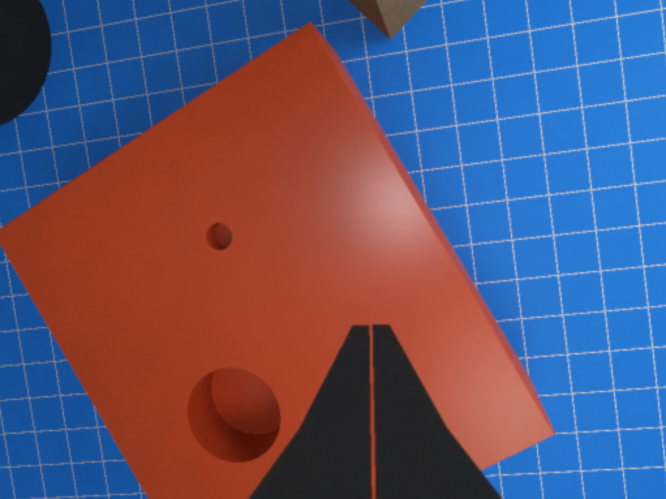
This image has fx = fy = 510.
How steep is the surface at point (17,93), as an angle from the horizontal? 88 deg
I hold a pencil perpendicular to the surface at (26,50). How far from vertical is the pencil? 89 deg
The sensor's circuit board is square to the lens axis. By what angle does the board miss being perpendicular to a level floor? 75 deg
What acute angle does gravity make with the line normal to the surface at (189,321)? 0 deg
